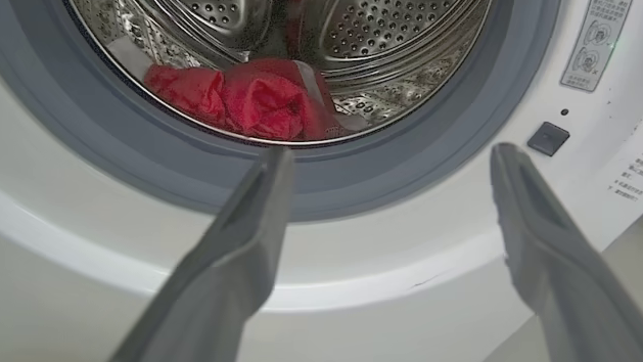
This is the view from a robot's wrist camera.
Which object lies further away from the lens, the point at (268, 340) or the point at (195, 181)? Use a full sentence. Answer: Out of the point at (268, 340) and the point at (195, 181), the one further from the camera is the point at (268, 340).
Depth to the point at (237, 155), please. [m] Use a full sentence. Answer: The estimated depth of the point at (237, 155) from the camera is 0.419 m.
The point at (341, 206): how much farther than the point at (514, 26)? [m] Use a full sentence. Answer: The offset in depth of the point at (341, 206) relative to the point at (514, 26) is 0.096 m.
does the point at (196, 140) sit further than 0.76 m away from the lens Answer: No.
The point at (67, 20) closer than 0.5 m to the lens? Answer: Yes.
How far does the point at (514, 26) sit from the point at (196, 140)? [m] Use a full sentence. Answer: The 3D distance between the point at (196, 140) and the point at (514, 26) comes to 0.259 m.
